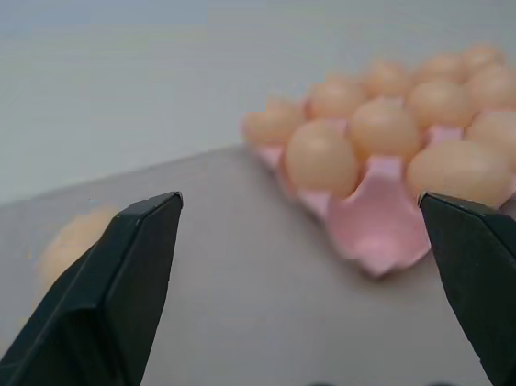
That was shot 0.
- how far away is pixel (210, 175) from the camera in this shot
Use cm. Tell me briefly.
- Roughly 24.1 cm from the viewpoint.
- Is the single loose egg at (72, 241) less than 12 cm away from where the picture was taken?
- Nope.
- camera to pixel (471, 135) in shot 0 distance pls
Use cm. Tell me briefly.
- 19.8 cm from the camera.
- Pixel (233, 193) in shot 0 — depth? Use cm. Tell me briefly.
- I'd estimate 22.7 cm.
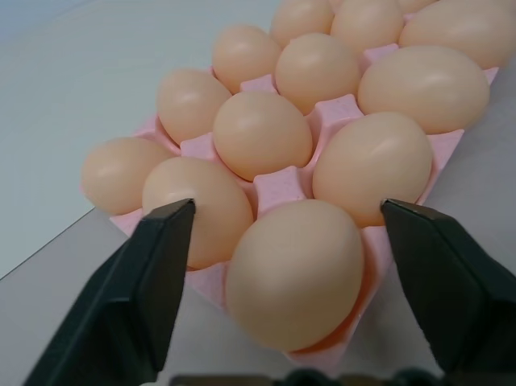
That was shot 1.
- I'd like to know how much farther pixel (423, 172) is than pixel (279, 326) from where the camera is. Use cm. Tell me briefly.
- 2.2 cm more distance.
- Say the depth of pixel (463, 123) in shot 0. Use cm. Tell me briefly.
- Roughly 20.9 cm from the viewpoint.
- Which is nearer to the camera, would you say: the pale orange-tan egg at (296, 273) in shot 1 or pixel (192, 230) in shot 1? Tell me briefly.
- The pale orange-tan egg at (296, 273) in shot 1 is closer to the camera.
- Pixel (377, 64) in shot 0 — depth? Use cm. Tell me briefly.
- Its depth is about 25.8 cm.
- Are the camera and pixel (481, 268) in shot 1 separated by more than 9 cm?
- Nope.
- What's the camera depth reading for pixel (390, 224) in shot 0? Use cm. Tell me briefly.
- It's roughly 18.2 cm from the lens.
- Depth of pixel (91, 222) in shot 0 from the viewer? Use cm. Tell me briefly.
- Roughly 16.2 cm from the viewpoint.
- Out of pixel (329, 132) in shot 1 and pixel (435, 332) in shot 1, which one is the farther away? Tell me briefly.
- It's pixel (329, 132) in shot 1.
